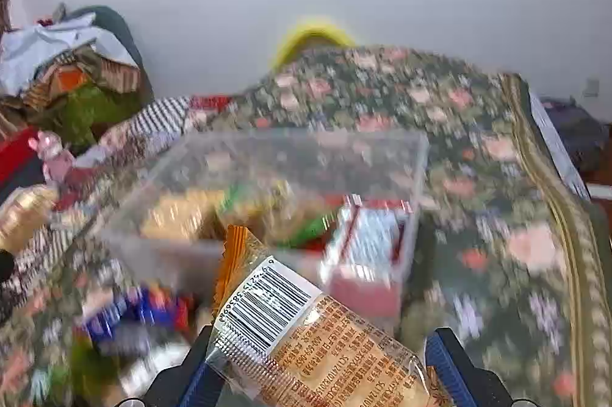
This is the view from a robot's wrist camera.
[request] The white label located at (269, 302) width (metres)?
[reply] ~0.024 metres
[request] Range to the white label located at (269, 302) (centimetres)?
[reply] ~10.2 centimetres
